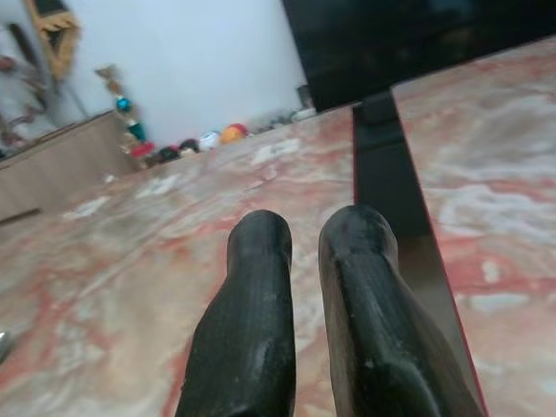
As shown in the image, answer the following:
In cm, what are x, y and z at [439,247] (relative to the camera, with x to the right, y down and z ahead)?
(13.7, 3.3, 32.5)

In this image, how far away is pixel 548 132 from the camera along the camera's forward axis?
16.98 inches

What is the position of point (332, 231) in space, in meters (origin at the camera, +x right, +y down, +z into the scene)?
(0.013, 0.006, 0.096)

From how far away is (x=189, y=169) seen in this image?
0.918 m

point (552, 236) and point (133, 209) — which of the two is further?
point (133, 209)

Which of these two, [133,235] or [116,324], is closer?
[116,324]

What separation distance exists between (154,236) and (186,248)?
0.115 metres

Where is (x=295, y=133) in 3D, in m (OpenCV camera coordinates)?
(0.038, -0.168, 0.863)

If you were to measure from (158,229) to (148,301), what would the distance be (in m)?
0.213

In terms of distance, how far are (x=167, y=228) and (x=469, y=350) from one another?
493 millimetres

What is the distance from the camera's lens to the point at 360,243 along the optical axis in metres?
0.085

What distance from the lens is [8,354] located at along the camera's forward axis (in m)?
0.443

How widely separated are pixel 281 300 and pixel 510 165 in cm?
41.1

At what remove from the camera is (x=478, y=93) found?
635 millimetres

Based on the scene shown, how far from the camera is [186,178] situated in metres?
0.849

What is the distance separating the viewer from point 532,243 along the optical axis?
29.0 cm

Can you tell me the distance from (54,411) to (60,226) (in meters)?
0.652

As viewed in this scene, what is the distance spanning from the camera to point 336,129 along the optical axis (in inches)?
30.60

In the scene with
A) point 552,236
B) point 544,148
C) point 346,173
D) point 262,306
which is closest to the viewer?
point 262,306

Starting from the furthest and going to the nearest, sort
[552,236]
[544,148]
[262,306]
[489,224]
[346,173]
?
[346,173]
[544,148]
[489,224]
[552,236]
[262,306]

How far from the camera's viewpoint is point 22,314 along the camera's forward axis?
52.8 centimetres

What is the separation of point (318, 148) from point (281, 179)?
0.123m

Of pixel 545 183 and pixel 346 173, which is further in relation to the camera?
pixel 346 173
